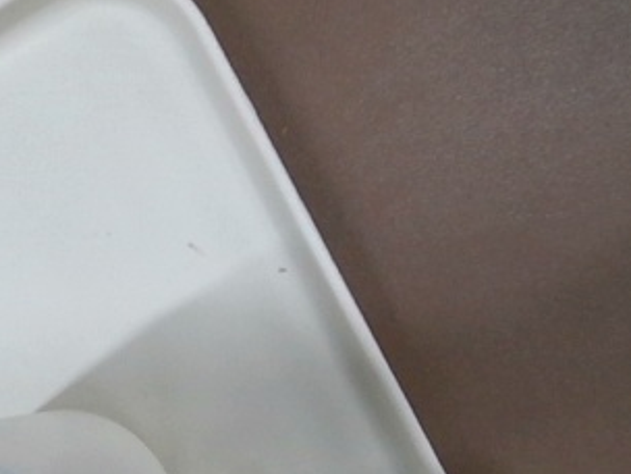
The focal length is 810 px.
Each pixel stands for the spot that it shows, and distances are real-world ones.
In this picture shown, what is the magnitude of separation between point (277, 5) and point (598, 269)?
0.102 metres

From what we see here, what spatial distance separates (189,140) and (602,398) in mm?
118

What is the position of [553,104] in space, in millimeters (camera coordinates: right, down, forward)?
(57, -32, 203)

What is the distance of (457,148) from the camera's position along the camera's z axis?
0.203 m

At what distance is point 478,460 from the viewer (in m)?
0.203

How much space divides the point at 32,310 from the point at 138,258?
3.2cm

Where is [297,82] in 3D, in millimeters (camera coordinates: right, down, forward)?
(-5, -39, 204)

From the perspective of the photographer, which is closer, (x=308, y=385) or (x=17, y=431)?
(x=17, y=431)

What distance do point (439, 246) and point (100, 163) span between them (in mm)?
88

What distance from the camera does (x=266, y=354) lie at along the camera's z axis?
0.661 feet

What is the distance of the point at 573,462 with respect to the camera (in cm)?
20.2

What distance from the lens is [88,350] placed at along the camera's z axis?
20.3 centimetres

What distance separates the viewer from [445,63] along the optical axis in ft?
0.668

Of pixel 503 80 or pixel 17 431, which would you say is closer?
pixel 17 431

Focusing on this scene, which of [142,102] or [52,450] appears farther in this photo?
[142,102]

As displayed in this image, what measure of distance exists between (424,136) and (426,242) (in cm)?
2.6

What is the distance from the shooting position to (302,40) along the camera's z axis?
8.05 inches

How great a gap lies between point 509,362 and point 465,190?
43mm

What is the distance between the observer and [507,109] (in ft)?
0.667

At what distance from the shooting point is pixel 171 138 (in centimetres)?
20.2

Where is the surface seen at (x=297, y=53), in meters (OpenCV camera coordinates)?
(-0.005, -0.046, 0.205)
